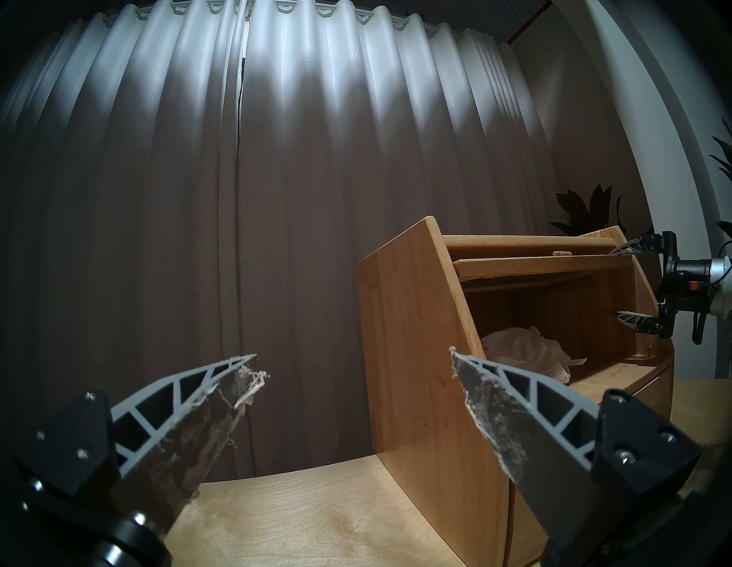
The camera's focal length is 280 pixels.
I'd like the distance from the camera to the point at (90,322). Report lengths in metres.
Approximately 0.815 m.
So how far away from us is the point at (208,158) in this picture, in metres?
Approximately 1.030 m.
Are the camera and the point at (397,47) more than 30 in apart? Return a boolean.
True
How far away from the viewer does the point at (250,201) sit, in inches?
Approximately 42.2 in.
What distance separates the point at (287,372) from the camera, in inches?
Approximately 40.0 in.
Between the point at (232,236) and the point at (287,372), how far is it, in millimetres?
Approximately 553 mm.
